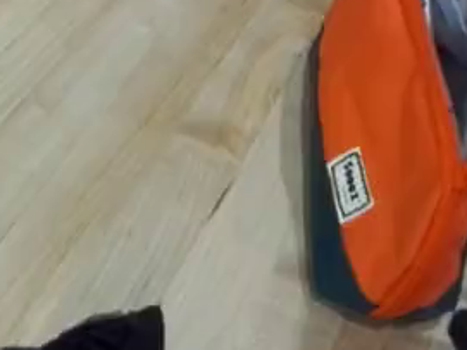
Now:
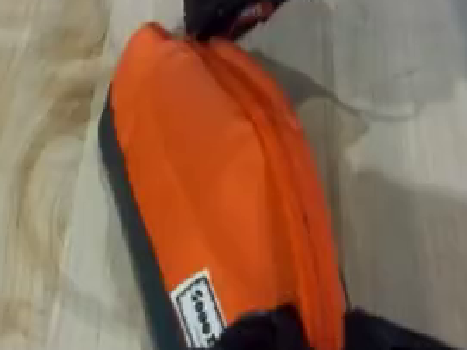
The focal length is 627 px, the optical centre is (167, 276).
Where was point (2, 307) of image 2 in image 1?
[220, 128]
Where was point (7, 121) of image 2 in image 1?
[258, 8]
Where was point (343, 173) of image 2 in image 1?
out of view
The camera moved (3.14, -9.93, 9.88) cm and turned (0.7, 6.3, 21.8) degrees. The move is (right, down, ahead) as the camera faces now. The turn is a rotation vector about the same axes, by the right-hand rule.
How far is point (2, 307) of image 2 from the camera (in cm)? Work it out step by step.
Same point in image 1: (220, 128)
Lens distortion: small
Without the rotation = (220, 128) rotated by (-0.7, -6.3, -21.8) degrees = (95, 140)
Disparity in y = 140 - 307 = -167 px
Pixels from centre = 140 - 276 = -136 px
Depth = (focal length × move down - pixels from centre × move ahead) / disparity = (627 × (-9.93) - (-136) × 9.88) / (-167) = (-6226.11 - (-1343.68)) / (-167) = -4882.43 / (-167) = 29.2 cm
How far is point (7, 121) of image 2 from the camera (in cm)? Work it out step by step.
Same point in image 1: (258, 8)
Lens distortion: small
Without the rotation = (258, 8) rotated by (-0.7, -6.3, -21.8) degrees = (86, 15)
Disparity in y = 15 - 121 = -106 px
Pixels from centre = 15 - 276 = -261 px
Depth = (focal length × move down - pixels from centre × move ahead) / disparity = (627 × (-9.93) - (-261) × 9.88) / (-106) = (-6226.11 - (-2578.68)) / (-106) = -3647.43 / (-106) = 34.4 cm
